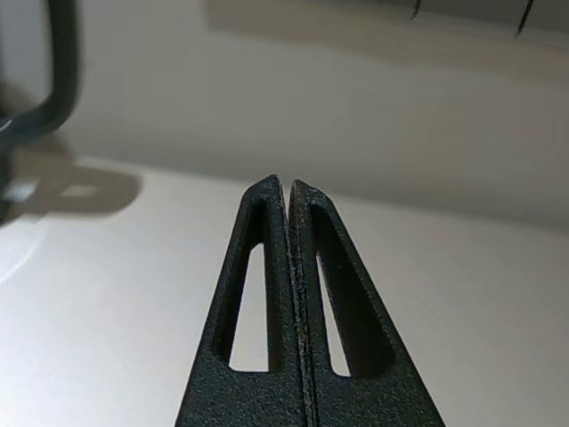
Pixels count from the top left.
The distance from the wall at pixel x=166, y=66 to the spot at pixel x=30, y=137 is 150 mm.
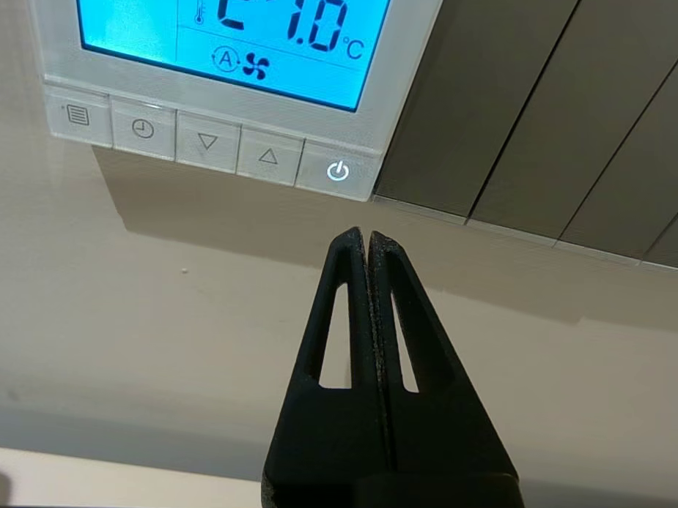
The distance from the buttons at pixel x=209, y=141 to the power key at pixel x=337, y=170 is 33 mm.
